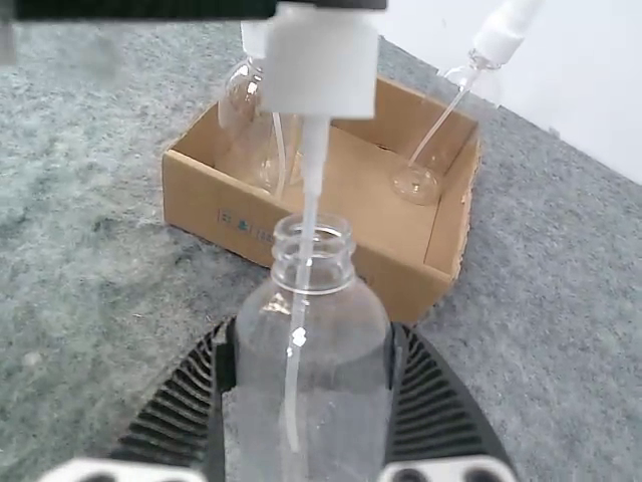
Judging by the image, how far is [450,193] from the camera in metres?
0.299

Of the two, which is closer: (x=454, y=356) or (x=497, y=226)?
(x=454, y=356)

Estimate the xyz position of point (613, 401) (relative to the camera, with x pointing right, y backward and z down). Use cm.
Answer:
(16.5, -26.5, 9.3)

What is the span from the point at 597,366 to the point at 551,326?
3.4cm

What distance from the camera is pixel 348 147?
336 mm

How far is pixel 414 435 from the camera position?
0.090 metres

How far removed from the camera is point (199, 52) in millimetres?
363

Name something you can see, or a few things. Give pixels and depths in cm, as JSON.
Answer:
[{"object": "bottle", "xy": [307, 340], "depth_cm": 11.7}]

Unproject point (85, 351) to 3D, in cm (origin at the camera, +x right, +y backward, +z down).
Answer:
(-11.2, -20.8, 5.0)

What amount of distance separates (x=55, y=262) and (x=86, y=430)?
0.283 ft

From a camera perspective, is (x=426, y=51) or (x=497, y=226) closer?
(x=497, y=226)

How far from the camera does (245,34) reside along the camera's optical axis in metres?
0.192

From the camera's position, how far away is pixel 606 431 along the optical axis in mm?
252

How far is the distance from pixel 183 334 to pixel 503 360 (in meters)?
0.178

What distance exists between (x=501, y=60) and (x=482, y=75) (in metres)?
0.017

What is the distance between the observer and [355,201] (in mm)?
305

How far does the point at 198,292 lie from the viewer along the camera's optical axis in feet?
0.783

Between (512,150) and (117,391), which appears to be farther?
(512,150)
